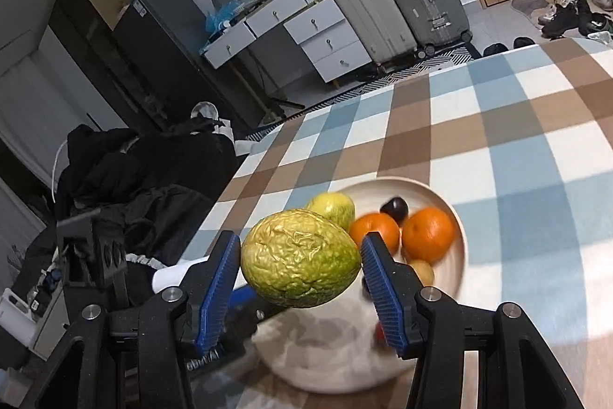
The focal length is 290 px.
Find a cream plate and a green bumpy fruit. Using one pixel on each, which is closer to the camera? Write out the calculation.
Cream plate: at (322, 348), depth ≈ 20.4 cm
Green bumpy fruit: at (298, 260), depth ≈ 10.7 cm
Depths: 10.7 < 20.4
Closer to the camera: green bumpy fruit
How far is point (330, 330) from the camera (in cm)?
21.5
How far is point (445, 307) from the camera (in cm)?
6.8
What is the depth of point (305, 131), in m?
0.55
